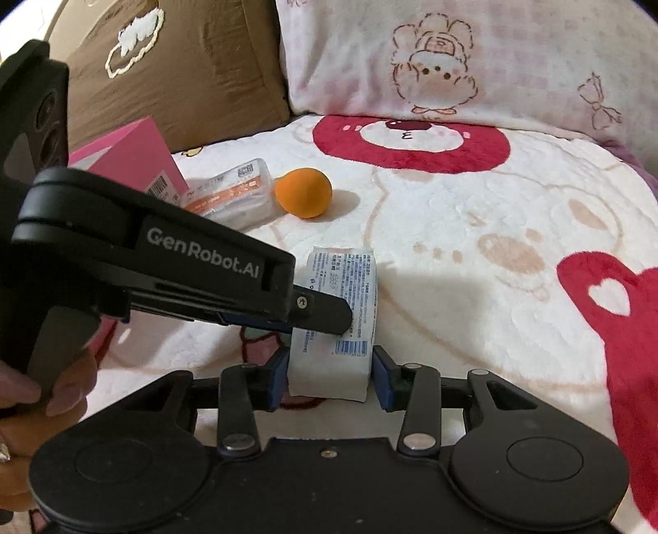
Identify the one closer to the camera: the box at column 234, row 195 or the spot at pixel column 465, row 442.
the spot at pixel column 465, row 442
How much farther from the camera is the spot at pixel column 320, row 76 than the spot at pixel column 441, row 231? (in millimeters)
~101 millimetres
Is the brown cushion at column 177, row 66 less than 500 millimetres out from the lens?
yes
Tell me if the sponge at column 303, row 192 is beyond 130 millimetres from the camera.
yes
what is distance of the pink checked pillow at column 452, row 57 to the camera
(in millimeters)
~243 millimetres
How far is the spot at pixel column 154, row 65 from where the picture was taken? (in millimeters)
~289 millimetres
